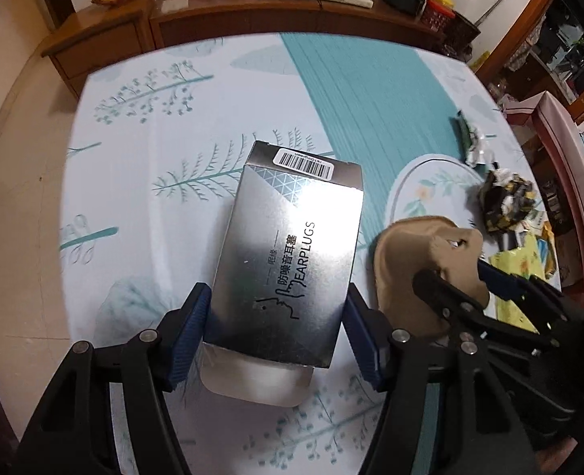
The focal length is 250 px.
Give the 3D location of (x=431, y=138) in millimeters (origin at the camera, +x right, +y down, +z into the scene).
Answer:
(163, -111, 239)

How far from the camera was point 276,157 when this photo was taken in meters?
0.115

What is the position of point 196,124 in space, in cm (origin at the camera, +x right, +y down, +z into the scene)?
(-8.4, -9.9, 19.3)

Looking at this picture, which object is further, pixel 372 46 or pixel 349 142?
pixel 372 46

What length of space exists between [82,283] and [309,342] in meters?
0.179

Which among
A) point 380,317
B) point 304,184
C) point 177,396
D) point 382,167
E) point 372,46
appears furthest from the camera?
point 372,46

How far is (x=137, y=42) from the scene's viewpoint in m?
0.691

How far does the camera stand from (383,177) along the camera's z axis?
0.210 meters

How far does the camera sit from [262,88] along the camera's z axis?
21.5 cm

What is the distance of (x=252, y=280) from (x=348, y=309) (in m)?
0.044

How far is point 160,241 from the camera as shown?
0.165 m

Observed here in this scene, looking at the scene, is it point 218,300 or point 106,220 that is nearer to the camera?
point 218,300

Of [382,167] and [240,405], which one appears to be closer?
[240,405]

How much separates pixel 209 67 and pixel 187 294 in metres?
0.231

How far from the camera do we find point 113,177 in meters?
0.169

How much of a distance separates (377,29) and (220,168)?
1.643 metres

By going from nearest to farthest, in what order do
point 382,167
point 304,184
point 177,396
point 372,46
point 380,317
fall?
point 380,317 → point 304,184 → point 177,396 → point 382,167 → point 372,46

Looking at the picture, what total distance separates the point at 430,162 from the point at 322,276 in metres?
0.205

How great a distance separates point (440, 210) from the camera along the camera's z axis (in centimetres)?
21.3

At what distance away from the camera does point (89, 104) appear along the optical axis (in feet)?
0.589

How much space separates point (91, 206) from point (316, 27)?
1451 millimetres

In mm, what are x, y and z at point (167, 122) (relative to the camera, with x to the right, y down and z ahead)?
(-113, -104, 189)

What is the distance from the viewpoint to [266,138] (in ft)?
0.656
